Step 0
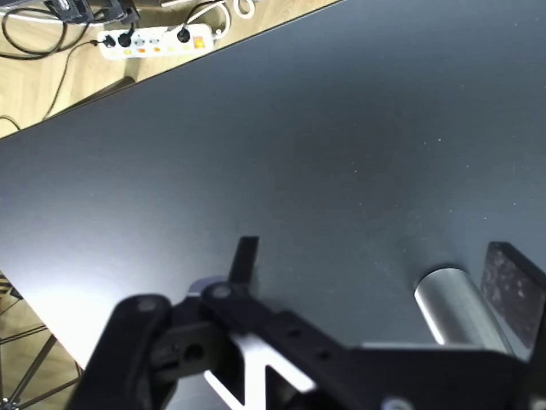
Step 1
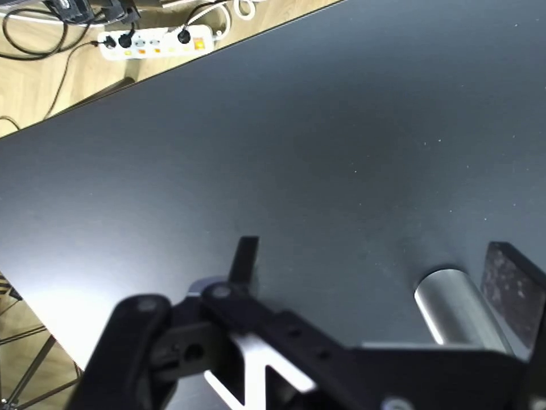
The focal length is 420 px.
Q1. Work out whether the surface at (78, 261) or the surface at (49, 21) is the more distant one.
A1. the surface at (49, 21)

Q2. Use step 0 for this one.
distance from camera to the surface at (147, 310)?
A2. about 10.6 cm

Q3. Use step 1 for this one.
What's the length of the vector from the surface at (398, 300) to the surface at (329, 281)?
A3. about 12.5 cm

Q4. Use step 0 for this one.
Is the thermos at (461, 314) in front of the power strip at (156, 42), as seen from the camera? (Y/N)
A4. Y

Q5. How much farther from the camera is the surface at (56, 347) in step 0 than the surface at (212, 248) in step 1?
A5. 106.0 cm

